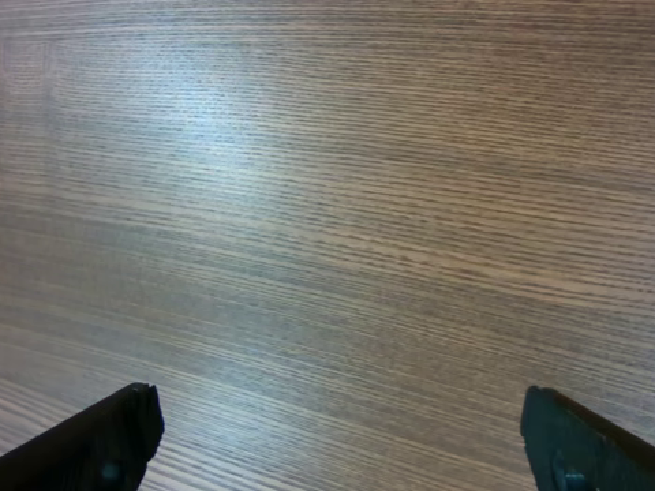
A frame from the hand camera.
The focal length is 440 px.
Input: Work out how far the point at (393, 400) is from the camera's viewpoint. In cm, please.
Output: Approximately 22 cm
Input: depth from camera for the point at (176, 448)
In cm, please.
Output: Approximately 26 cm
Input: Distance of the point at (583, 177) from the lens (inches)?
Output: Approximately 7 in
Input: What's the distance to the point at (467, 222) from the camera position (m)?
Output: Approximately 0.20 m
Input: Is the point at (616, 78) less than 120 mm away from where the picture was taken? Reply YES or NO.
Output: NO
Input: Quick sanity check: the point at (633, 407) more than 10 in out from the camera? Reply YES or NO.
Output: NO
